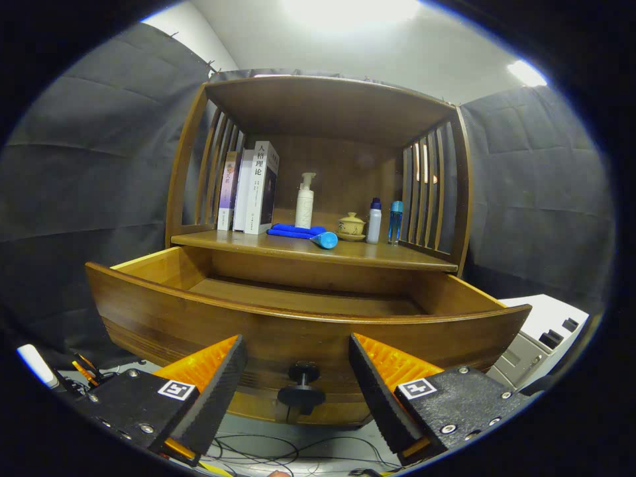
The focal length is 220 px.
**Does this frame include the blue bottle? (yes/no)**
yes

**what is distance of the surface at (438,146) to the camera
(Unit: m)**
~0.408 metres

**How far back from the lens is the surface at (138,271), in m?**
~0.200 metres

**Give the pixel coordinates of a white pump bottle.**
(305,201)

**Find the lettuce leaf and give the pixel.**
I can't tell, because I don't see any lettuce leaf.

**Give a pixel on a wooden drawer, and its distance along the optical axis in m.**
(264,324), 0.136 metres

